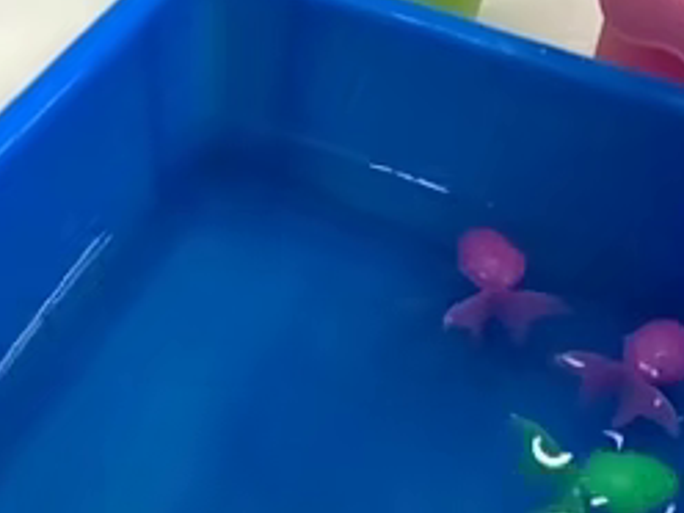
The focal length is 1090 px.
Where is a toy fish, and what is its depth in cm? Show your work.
Pixel: (663, 348)
Endpoints: (555, 366), (681, 378)
Apparent span = sqrt((681 - 555)^2 + (378 - 366)^2) = 127 px
Physical span: about 3.2 cm
Distance from the camera = focal length * physical span / apparent span = 1090 * 3.2 / 127 = 27.5 cm
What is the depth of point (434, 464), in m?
0.27
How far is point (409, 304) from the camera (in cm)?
30.7
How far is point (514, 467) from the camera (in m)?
0.27
